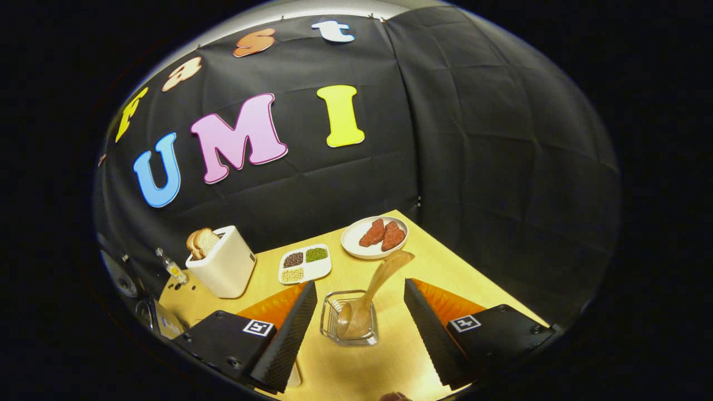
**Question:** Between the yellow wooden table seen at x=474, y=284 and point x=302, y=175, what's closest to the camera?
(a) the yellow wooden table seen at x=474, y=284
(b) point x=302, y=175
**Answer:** (a)

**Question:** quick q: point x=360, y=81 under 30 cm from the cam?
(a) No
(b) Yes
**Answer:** (a)

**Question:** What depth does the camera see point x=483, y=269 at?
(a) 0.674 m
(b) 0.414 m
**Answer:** (a)

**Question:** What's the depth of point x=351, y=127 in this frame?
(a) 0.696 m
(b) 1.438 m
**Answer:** (a)

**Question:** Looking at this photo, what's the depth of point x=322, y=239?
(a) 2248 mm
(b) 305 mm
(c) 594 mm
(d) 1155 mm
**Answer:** (c)

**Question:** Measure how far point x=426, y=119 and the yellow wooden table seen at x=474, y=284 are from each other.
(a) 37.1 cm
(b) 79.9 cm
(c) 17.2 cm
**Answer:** (b)

